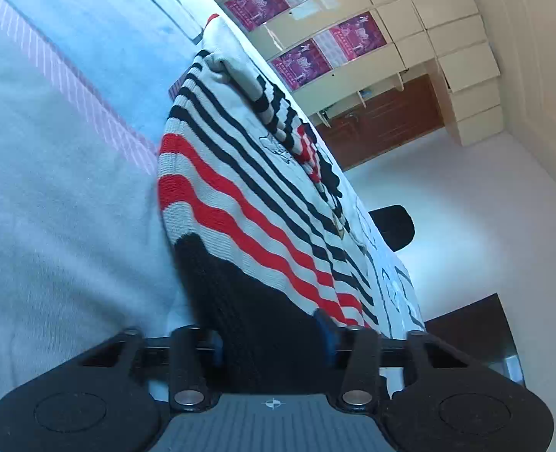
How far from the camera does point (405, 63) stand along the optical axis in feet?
7.92

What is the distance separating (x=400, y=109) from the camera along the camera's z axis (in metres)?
3.30

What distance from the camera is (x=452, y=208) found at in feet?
9.16

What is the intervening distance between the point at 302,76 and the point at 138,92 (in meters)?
2.84

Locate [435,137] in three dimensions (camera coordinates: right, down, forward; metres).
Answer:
(2.172, -1.255, 3.464)

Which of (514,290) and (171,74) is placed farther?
(514,290)

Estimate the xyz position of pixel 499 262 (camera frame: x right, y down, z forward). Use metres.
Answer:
(2.101, 0.301, 2.140)

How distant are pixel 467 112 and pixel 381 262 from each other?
3211 millimetres

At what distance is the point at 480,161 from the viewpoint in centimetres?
283.3

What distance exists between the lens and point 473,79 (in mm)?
2378

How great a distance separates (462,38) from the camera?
6.753 ft

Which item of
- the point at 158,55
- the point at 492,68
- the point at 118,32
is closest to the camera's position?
the point at 118,32

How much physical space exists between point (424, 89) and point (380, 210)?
1.72 metres

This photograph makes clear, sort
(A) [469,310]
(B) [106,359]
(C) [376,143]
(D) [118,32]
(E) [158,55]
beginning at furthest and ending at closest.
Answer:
(C) [376,143] > (A) [469,310] > (E) [158,55] > (D) [118,32] > (B) [106,359]

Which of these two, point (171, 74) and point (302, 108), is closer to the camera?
point (171, 74)

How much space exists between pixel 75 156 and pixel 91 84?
5.4cm

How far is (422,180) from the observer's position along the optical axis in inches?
127.80

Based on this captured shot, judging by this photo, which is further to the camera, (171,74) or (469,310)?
(469,310)

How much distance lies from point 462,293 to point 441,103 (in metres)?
2.36

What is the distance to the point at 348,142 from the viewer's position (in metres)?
3.72

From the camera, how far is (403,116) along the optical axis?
337.9cm

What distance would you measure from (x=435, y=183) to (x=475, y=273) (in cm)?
128.0

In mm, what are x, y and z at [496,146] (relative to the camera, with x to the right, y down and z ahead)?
(2733, -1055, 2771)
